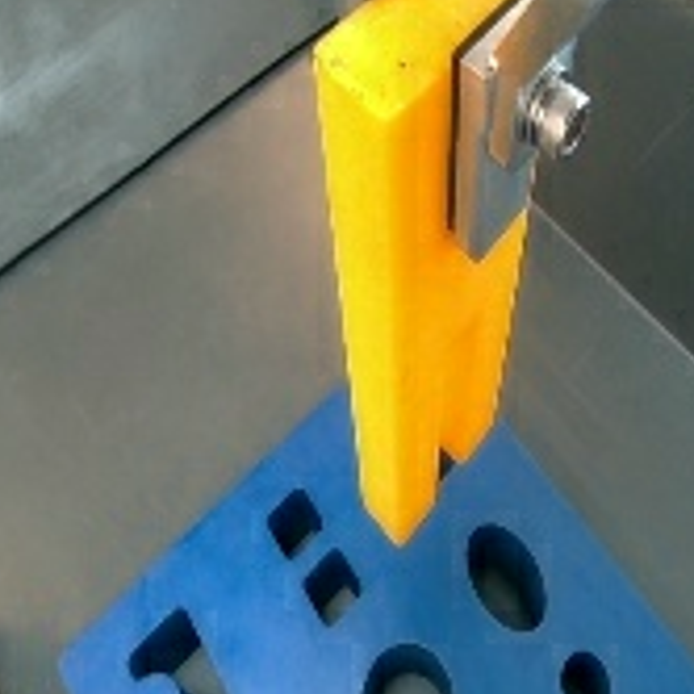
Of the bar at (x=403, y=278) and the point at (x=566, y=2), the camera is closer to the point at (x=566, y=2).
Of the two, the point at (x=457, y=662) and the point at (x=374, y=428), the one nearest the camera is the point at (x=374, y=428).
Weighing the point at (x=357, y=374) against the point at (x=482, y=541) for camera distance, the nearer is the point at (x=357, y=374).
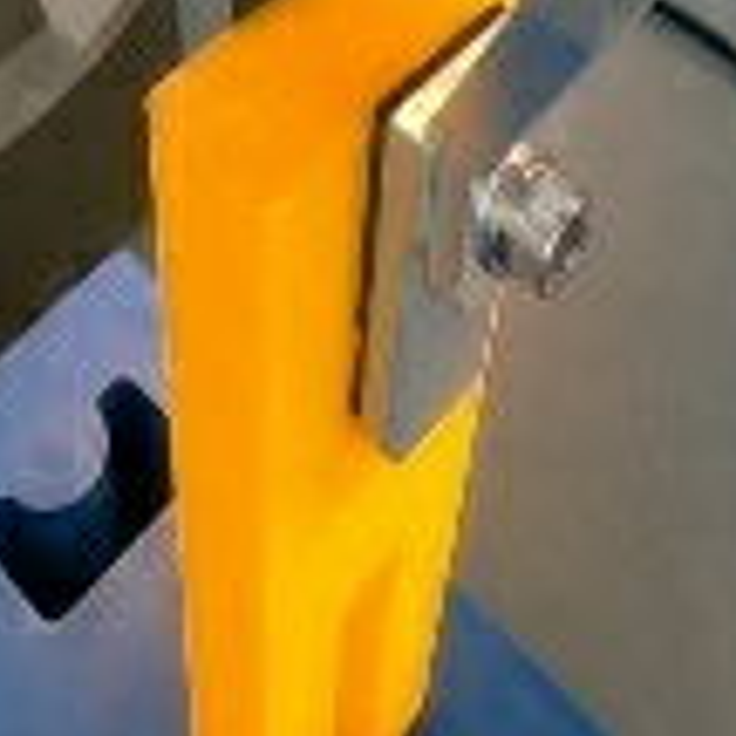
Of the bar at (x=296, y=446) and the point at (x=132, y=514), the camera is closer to the bar at (x=296, y=446).
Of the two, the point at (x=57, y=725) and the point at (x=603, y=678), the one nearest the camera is the point at (x=57, y=725).
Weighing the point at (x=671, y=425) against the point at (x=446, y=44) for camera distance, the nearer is the point at (x=446, y=44).
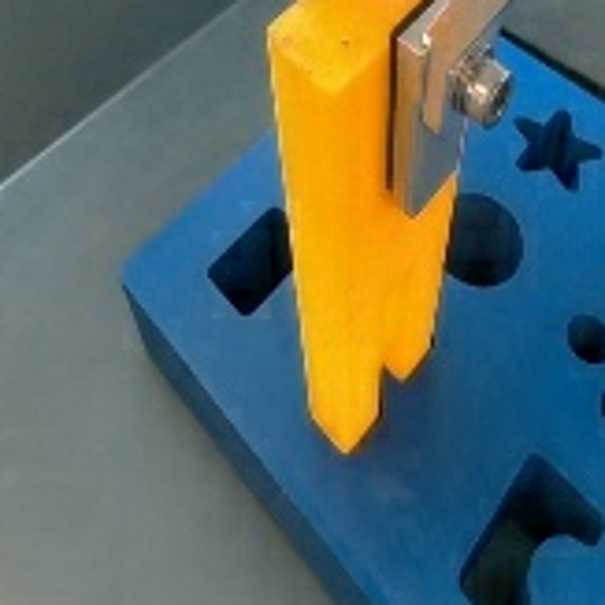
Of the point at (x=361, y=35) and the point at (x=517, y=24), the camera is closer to the point at (x=361, y=35).
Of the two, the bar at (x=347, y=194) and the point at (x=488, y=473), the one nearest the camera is the bar at (x=347, y=194).
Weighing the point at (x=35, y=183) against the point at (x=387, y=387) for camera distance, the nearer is the point at (x=387, y=387).
